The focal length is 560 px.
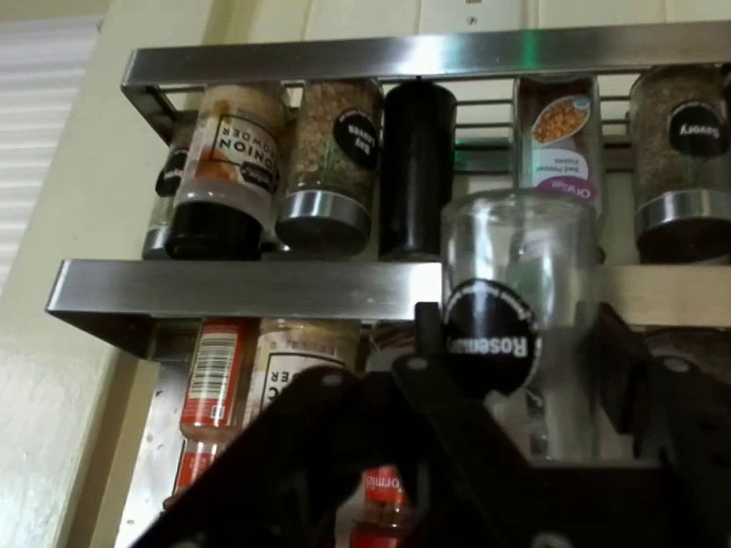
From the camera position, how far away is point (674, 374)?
4.59 inches

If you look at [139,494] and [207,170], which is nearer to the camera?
[207,170]

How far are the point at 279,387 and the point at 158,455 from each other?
117mm

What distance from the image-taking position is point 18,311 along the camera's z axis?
1.097 ft

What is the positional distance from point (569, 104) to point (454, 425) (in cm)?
21.6

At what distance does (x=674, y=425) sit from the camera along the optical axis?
0.09 meters

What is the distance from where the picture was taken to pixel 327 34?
0.41 m

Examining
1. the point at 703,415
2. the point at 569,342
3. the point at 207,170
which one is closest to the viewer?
the point at 703,415

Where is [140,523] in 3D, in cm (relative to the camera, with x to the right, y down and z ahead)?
(-11.3, 12.6, 29.0)

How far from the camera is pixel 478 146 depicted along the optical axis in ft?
1.10

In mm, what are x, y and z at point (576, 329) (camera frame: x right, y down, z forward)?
(56, 15, 145)

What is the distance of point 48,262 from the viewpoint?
34.5cm

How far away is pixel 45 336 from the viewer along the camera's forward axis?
1.064 feet

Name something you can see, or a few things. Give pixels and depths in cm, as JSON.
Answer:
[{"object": "spice bottle", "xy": [567, 297], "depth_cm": 14.3}]

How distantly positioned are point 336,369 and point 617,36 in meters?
0.22

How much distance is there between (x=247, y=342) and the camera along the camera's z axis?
265 mm

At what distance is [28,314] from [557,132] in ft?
1.00

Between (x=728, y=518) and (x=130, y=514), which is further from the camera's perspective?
(x=130, y=514)
